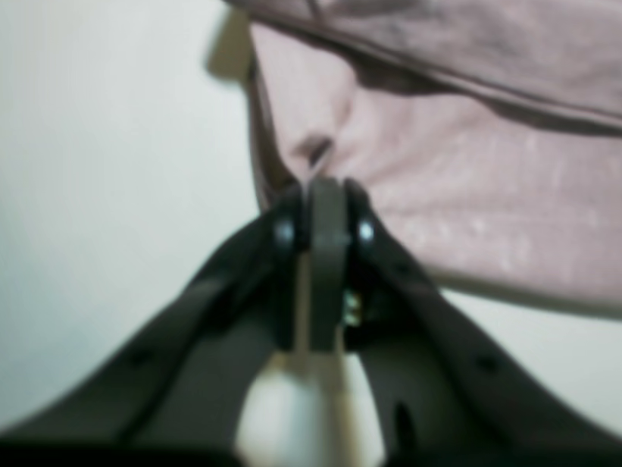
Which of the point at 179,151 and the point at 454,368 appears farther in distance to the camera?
the point at 179,151

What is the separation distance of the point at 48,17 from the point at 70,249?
0.071m

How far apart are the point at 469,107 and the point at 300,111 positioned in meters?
0.059

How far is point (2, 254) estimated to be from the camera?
12.5 cm

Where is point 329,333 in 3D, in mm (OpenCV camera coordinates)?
(5, 25, 104)

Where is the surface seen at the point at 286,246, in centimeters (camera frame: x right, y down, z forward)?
(-0.6, 0.3, 9.8)

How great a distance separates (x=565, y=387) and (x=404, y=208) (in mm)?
86

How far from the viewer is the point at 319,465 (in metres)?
0.130

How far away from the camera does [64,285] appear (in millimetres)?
126

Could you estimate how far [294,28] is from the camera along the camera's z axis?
0.121 meters

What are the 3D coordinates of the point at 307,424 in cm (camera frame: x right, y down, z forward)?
(-0.1, 6.0, 12.9)

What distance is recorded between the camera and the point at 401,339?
0.079 meters

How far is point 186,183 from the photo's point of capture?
0.126 metres

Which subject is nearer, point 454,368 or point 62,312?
point 454,368

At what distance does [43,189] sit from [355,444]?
0.124m

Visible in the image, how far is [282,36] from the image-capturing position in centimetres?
12.0

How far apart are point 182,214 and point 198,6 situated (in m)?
0.063

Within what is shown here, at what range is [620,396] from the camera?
143 mm

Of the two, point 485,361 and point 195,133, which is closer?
point 485,361

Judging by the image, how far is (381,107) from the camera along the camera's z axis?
0.130 meters

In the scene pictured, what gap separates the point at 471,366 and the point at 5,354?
0.137 m
